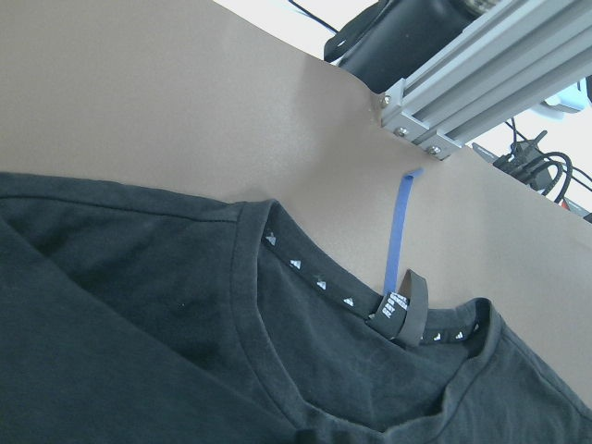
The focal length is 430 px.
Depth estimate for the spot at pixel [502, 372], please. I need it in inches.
Somewhere near 12.1 in.
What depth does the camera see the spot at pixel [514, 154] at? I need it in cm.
Maybe 52.7 cm.
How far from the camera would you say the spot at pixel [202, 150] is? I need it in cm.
I'd say 25.5 cm.
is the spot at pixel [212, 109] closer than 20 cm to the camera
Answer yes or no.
no
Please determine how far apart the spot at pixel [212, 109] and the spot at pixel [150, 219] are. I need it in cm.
Approximately 8.4 cm.
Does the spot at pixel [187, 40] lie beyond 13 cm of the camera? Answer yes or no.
yes
